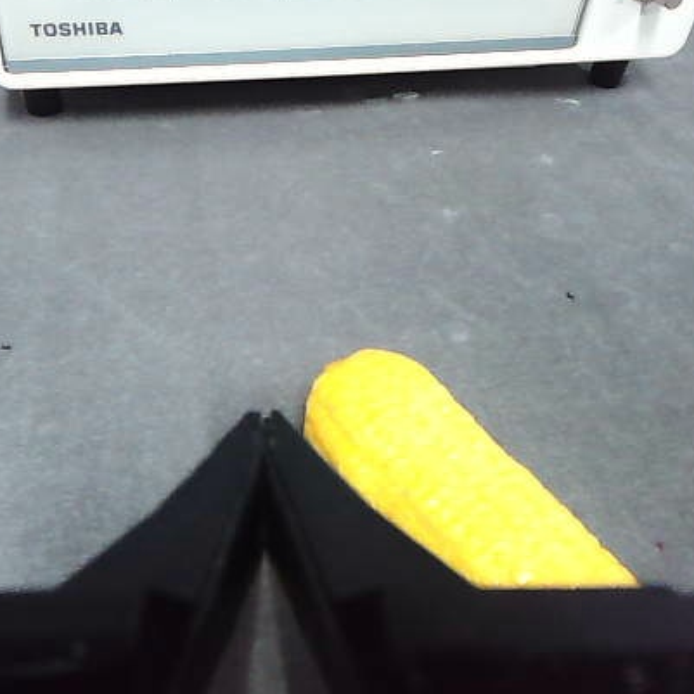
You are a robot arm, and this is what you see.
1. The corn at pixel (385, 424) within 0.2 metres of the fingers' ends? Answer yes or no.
yes
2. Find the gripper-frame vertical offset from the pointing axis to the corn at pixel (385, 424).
down: 0.037 metres
